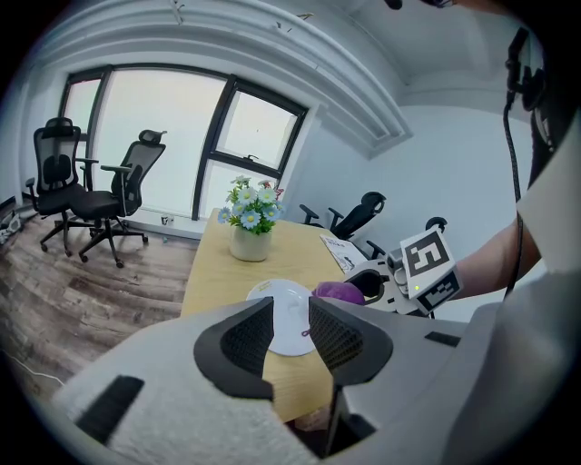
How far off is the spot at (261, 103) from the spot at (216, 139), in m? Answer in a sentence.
It comes to 0.64 meters.
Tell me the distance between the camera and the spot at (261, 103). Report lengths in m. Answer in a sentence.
The camera is 1.19 meters from the spot at (261, 103).
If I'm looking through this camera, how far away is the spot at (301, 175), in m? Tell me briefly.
About 1.48 meters from the camera.
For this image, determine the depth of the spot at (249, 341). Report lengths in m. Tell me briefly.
About 0.07 meters.
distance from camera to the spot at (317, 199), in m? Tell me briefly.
1.69 meters, roughly.
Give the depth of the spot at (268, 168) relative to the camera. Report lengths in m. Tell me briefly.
Depth: 1.56 meters.
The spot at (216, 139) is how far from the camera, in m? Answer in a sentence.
The spot at (216, 139) sits about 1.21 meters away.
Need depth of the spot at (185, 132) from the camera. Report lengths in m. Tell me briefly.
About 1.06 meters.
